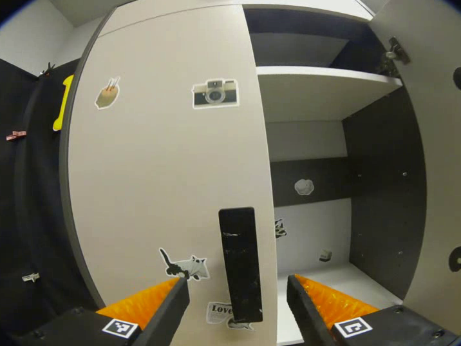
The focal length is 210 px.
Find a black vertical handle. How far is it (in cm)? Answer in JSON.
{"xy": [236, 218], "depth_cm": 16.9}
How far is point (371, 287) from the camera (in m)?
0.342
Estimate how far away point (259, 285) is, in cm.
17.1
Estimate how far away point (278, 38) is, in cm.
33.3
